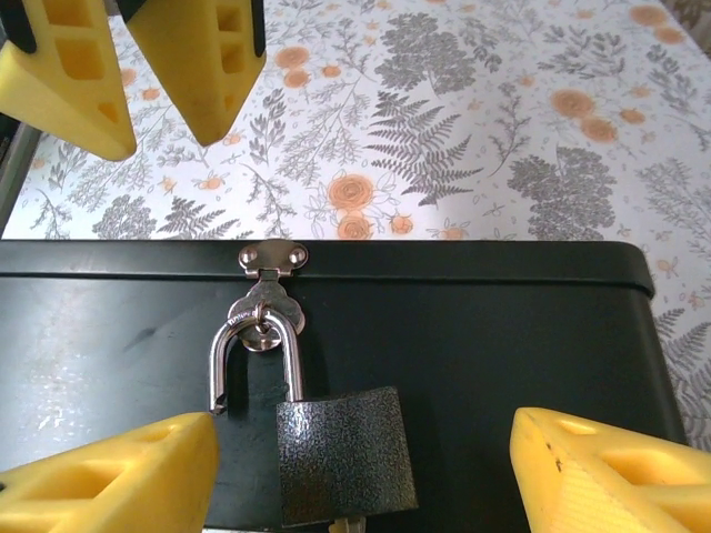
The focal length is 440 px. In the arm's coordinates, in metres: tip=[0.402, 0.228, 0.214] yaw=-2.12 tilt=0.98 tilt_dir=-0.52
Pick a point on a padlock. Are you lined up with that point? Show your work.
Padlock: pixel (342, 451)
Spot straight below the gripper: (364, 434)
Gap right in the picture ≈ -0.005 m
Gap up in the picture ≈ -0.004 m
Picture right, in the arm's axes = (cos(yaw), sin(yaw)) = (cos(-2.12), sin(-2.12)) = (-0.522, -0.853)
Picture up, in the arm's axes = (-sin(yaw), cos(yaw)) = (0.853, -0.522)
Move = gap right * picture right + gap up * picture up = -0.005 * (-0.522, -0.853) + (-0.004) * (0.853, -0.522) = (-0.001, 0.006) m
Target = tip + move = (0.402, 0.228) + (-0.001, 0.006) = (0.401, 0.234) m
Length of the move = sqrt((-0.001)^2 + 0.006^2) = 0.006 m
Lined up (within 0.02 m)? 0.006 < 0.02, so yes
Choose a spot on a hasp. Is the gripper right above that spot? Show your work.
Hasp: pixel (271, 258)
Spot straight below the gripper: (364, 434)
Gap right in the picture ≈ -0.030 m
Gap up in the picture ≈ 0.057 m
Picture right, in the arm's axes = (cos(yaw), sin(yaw)) = (cos(-2.12), sin(-2.12)) = (-0.522, -0.853)
Picture up, in the arm's axes = (-sin(yaw), cos(yaw)) = (0.853, -0.522)
Move = gap right * picture right + gap up * picture up = -0.030 * (-0.522, -0.853) + 0.057 * (0.853, -0.522) = (0.064, -0.004) m
Target = tip + move = (0.402, 0.228) + (0.064, -0.004) = (0.466, 0.224) m
Length of the move = sqrt(0.064^2 + (-0.004)^2) = 0.064 m
Lined up (within 0.02 m)? 0.064 >= 0.02, so no
